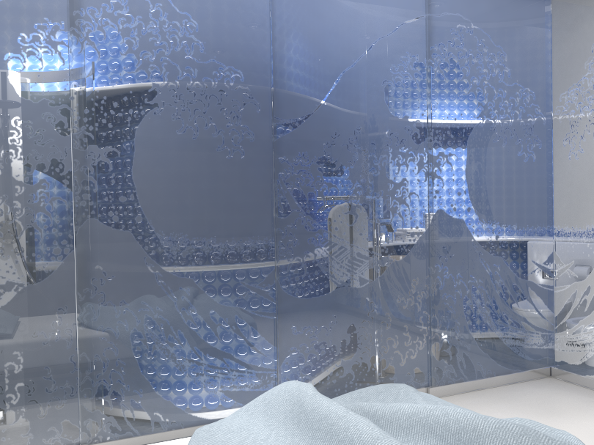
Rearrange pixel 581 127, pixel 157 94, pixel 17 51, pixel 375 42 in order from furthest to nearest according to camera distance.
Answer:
pixel 581 127 → pixel 375 42 → pixel 157 94 → pixel 17 51

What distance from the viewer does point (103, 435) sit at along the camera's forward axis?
133 inches

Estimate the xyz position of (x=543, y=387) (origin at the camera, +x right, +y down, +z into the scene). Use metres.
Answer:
(1.66, 1.11, 4.32)

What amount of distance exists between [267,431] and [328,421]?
296 millimetres

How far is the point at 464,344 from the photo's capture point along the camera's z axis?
14.0 feet

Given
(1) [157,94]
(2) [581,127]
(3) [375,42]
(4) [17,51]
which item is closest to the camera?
(4) [17,51]

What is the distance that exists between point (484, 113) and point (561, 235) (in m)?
1.02

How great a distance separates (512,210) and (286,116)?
1.76 meters

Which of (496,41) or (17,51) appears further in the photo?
(496,41)

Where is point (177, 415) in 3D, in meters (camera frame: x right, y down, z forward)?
(-0.64, 1.04, 3.54)

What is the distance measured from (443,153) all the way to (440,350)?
1.27 m

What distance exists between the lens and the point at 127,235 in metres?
3.42

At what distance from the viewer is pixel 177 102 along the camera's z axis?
3.51 metres

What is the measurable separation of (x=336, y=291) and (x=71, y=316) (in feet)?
4.85

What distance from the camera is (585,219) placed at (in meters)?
4.24

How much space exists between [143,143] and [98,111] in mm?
269

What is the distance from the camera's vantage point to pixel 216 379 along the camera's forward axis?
11.9 feet

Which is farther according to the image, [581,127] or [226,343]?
[581,127]

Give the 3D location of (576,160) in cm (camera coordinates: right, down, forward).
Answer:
(188, -42, 430)

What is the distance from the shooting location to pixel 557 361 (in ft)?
14.8

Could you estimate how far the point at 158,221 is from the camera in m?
3.48

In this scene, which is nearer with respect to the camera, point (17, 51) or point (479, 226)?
point (17, 51)

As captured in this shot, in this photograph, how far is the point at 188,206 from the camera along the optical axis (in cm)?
354
